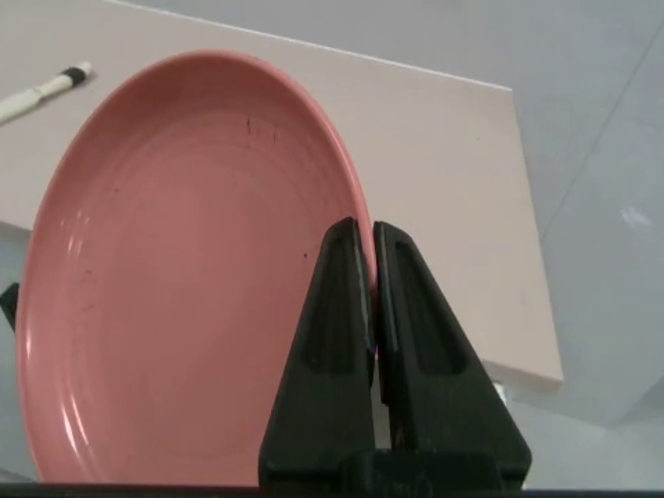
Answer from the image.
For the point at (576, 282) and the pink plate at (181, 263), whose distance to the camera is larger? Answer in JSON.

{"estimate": "point at (576, 282)"}

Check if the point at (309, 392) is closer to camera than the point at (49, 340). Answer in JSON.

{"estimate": true}

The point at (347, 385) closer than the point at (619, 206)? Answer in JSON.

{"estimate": true}

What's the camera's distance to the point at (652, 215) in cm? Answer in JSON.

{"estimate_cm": 76.9}

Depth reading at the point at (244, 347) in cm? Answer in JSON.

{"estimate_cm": 15.5}

